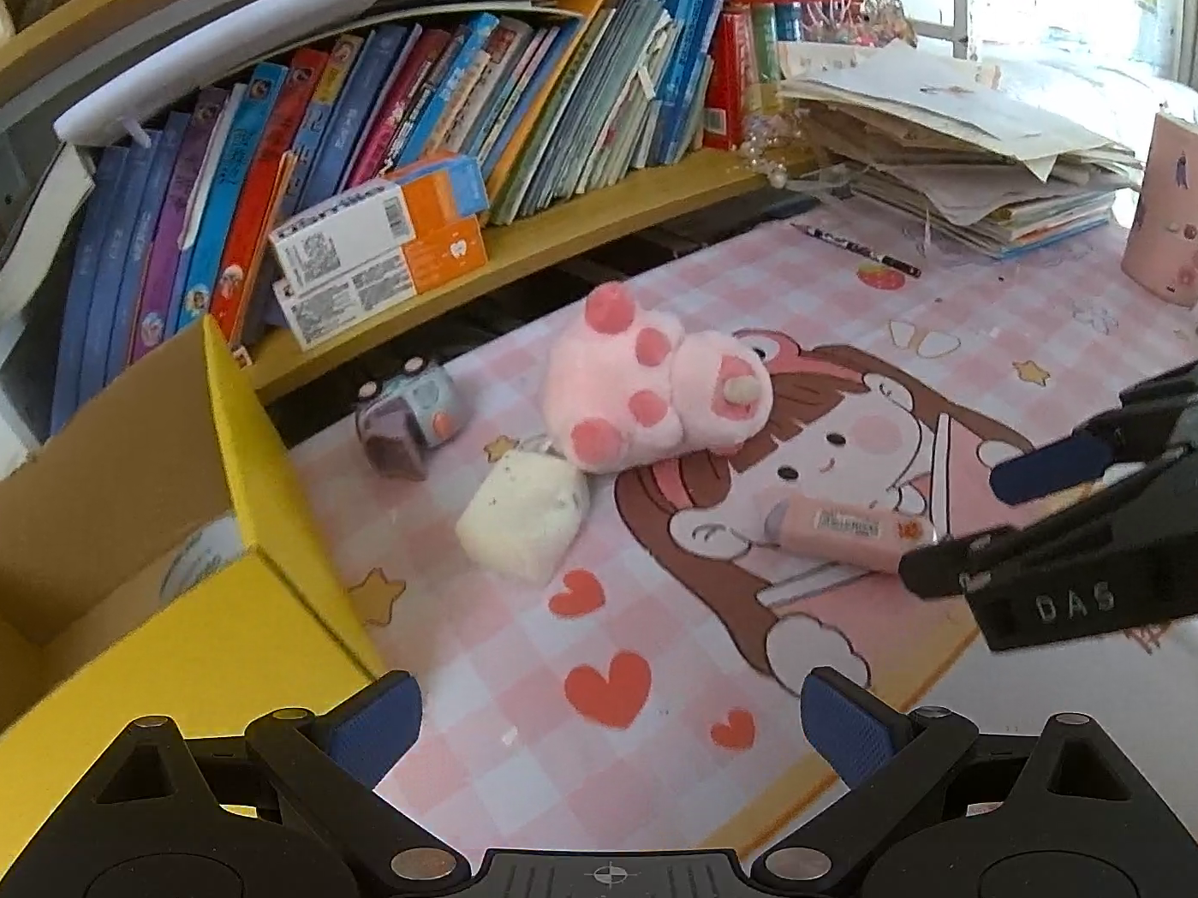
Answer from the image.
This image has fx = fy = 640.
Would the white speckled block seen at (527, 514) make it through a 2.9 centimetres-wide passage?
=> No.
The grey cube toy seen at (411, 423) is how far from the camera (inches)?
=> 13.1 inches.
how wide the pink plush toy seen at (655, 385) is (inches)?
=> 3.9 inches.
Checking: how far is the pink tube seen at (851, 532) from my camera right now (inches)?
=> 10.1 inches.
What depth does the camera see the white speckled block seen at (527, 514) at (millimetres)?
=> 277 millimetres.
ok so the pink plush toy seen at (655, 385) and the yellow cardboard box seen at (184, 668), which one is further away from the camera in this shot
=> The pink plush toy.
